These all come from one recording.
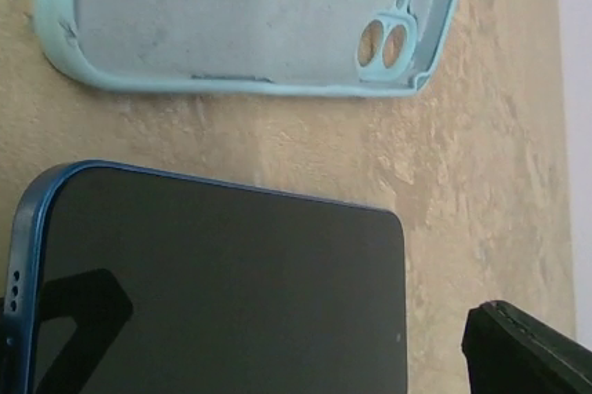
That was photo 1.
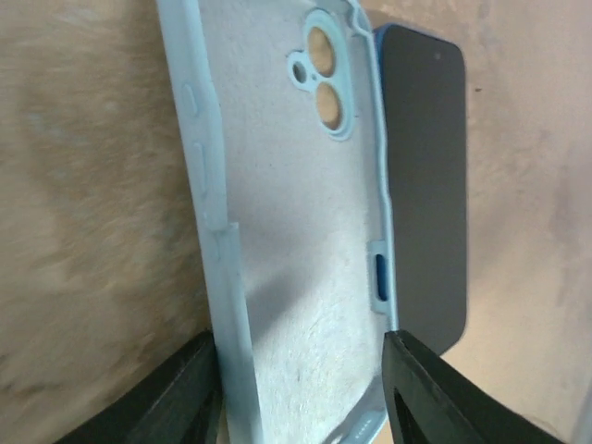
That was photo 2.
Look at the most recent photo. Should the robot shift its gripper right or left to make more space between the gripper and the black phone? Left
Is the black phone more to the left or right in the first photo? Left
